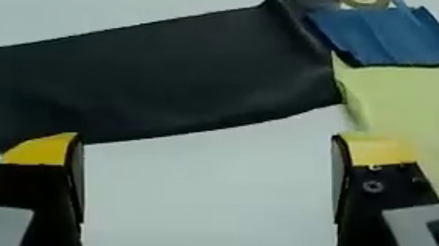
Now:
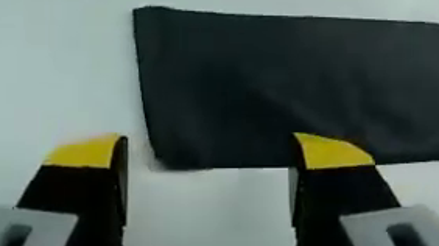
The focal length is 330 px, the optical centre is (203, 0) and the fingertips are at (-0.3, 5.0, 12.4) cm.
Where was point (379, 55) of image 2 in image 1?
[169, 49]
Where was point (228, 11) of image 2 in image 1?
[38, 39]
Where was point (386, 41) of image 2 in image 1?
[178, 35]
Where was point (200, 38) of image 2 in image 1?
[15, 66]
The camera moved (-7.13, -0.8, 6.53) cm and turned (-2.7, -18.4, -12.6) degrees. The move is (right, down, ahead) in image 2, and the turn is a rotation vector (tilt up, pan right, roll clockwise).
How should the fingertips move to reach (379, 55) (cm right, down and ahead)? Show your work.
Match in image 1: (169, 49)
Lens distortion: too large to triangulate
Depth: about 20.6 cm
Right of the camera: about 12.3 cm
Down from the camera: about 3.8 cm
Offset = (right, down, depth) - fingertips = (12.3, 3.8, 20.6) - (-0.3, 5.0, 12.4) = (12.6, -1.2, 8.2) cm
If I closed now, would that point be between the fingertips? no
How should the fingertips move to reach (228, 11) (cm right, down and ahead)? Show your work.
Match in image 1: (38, 39)
Lens distortion: too large to triangulate
Depth: about 20.3 cm
Right of the camera = (x - centre x) * depth / focal length = (228 - 203) * 20.3 / 330 = 1.5 cm
Down from the camera = (y - centre y) * depth / focal length = (11 - 0) * 20.3 / 330 = 0.7 cm
Offset = (right, down, depth) - fingertips = (1.5, 0.7, 20.3) - (-0.3, 5.0, 12.4) = (1.8, -4.3, 7.9) cm
If I closed now, would that point be between the fingertips? no
